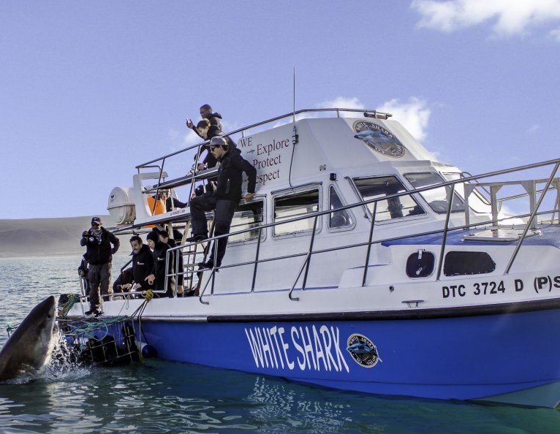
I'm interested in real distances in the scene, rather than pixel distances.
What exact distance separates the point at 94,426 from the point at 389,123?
207 inches

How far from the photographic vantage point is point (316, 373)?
24.7 feet

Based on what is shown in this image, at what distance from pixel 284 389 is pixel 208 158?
3.78m

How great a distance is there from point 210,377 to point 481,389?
3.58 meters

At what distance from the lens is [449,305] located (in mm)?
6359

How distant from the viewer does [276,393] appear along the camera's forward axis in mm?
7580

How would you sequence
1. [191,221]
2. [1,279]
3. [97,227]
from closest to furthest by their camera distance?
[191,221] → [97,227] → [1,279]

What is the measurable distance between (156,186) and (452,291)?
19.1 ft

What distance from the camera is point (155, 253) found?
10187 millimetres

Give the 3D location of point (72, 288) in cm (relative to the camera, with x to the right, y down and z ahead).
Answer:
(-1082, 374, 3450)

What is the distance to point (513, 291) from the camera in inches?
239

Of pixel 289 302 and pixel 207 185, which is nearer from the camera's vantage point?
pixel 289 302

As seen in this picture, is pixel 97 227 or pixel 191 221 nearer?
pixel 191 221

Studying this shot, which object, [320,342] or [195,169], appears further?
[195,169]

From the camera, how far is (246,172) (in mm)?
8931

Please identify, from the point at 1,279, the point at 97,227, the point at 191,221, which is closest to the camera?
the point at 191,221

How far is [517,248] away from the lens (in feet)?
19.9

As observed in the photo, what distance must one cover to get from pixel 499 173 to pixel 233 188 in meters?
3.77

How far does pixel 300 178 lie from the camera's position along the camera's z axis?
842cm

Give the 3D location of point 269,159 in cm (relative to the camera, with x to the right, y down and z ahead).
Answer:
(-14, -77, 896)

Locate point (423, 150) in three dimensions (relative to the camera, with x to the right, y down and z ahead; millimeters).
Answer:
(1922, -885, 8968)

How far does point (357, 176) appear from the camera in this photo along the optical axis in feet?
26.5

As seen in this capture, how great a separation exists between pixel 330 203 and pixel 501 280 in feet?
8.17
